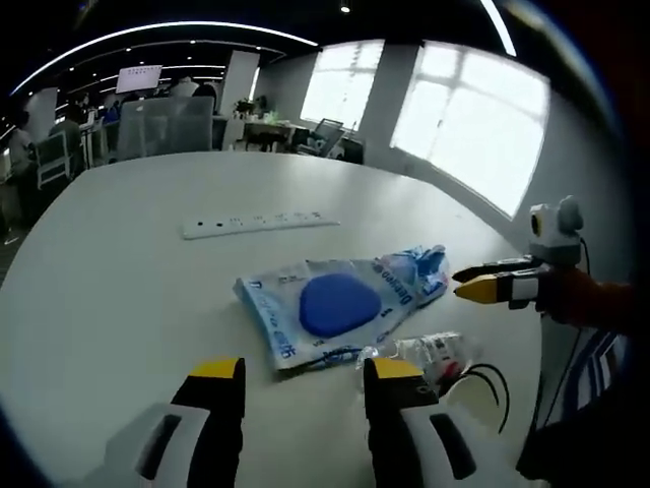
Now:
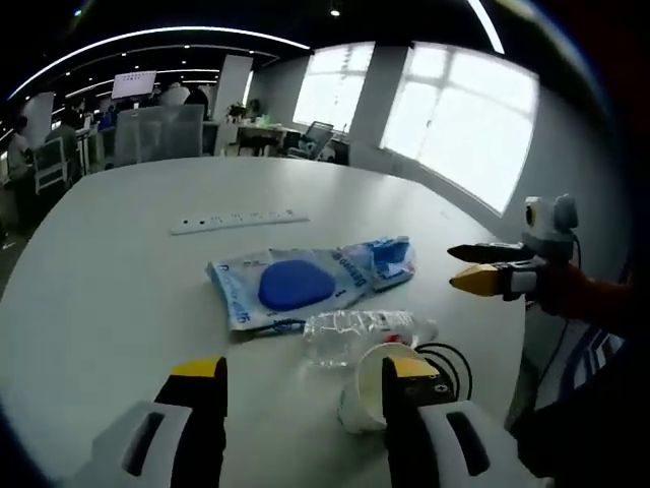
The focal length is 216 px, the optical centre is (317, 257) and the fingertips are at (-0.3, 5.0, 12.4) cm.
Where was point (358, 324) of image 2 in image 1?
[422, 355]
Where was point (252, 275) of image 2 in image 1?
[290, 293]
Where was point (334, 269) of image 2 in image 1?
[377, 284]
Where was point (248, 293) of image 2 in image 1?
[288, 317]
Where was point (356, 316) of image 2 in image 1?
[419, 345]
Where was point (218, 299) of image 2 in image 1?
[253, 325]
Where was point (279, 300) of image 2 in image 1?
[324, 324]
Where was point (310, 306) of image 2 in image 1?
[357, 329]
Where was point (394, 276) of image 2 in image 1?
[434, 289]
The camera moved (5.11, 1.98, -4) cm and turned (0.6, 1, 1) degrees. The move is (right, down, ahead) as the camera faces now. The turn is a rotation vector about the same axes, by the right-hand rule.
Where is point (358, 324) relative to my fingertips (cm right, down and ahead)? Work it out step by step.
Same point in image 1: (422, 355)
Lens distortion: too large to triangulate
Estimated depth ~ 20.8 cm
Right of the camera ~ 4.1 cm
Down from the camera ~ 6.8 cm
Offset = (right, down, depth) - fingertips = (4.1, 6.8, 20.8) - (-0.3, 5.0, 12.4) = (4.4, 1.8, 8.4) cm
If I closed now, would that point be between the fingertips? no
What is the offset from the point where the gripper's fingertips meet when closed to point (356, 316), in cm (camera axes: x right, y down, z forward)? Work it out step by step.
Same point in image 1: (419, 345)
Lens distortion: too large to triangulate
Estimated depth ~ 21.5 cm
Right of the camera ~ 4.0 cm
Down from the camera ~ 6.1 cm
Offset = (right, down, depth) - fingertips = (4.0, 6.1, 21.5) - (-0.3, 5.0, 12.4) = (4.3, 1.1, 9.1) cm
If I closed now, would that point be between the fingertips? no
